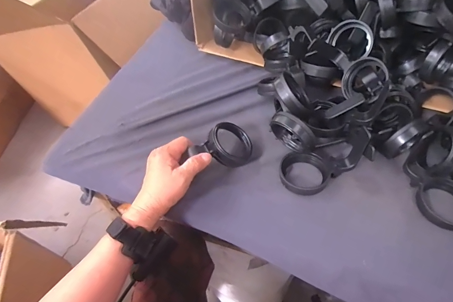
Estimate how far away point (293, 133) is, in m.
0.403
